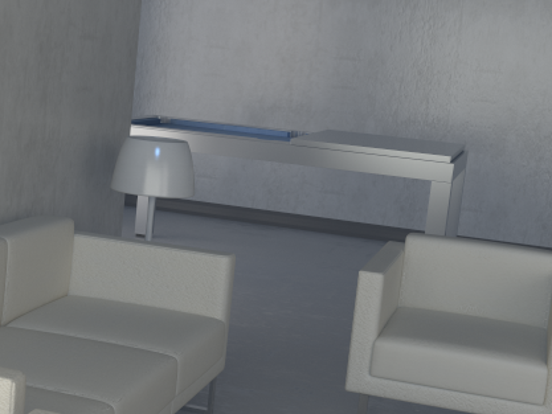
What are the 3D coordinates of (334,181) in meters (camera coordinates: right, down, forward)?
(0.43, -0.19, 8.91)

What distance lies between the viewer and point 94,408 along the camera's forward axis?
2995 millimetres

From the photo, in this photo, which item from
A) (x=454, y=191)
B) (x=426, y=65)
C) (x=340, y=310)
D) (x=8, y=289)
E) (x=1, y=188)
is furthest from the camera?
(x=426, y=65)

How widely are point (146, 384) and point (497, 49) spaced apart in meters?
5.81

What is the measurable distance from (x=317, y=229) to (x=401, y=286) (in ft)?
13.9

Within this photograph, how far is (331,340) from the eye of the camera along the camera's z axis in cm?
559

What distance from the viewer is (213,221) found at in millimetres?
8948

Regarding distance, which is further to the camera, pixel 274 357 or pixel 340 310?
pixel 340 310

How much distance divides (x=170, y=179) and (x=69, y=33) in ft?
2.29

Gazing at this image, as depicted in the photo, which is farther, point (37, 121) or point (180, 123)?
point (180, 123)

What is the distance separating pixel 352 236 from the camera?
892 cm

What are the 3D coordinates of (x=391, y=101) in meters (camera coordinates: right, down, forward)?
(0.83, -0.77, 8.76)

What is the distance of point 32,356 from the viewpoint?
3.37 metres

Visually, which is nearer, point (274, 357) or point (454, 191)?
point (274, 357)

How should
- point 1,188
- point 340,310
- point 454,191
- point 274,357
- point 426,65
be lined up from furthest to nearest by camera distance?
point 426,65 > point 454,191 > point 340,310 > point 274,357 > point 1,188

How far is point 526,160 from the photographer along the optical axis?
28.2 feet

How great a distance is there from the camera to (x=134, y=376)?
131 inches

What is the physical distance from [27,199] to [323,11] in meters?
4.81

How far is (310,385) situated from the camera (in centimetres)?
479

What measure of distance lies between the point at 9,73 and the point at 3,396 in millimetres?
1922

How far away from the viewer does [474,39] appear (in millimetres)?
8587

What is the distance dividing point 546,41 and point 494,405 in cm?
489

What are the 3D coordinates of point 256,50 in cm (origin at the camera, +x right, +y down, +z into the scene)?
(-16, -118, 894)
